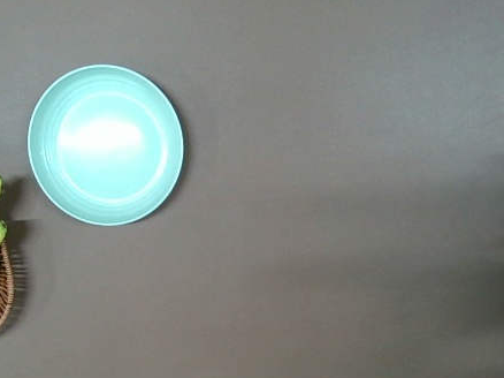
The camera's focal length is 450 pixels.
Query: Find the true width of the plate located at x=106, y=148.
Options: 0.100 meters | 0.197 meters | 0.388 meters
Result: 0.197 meters
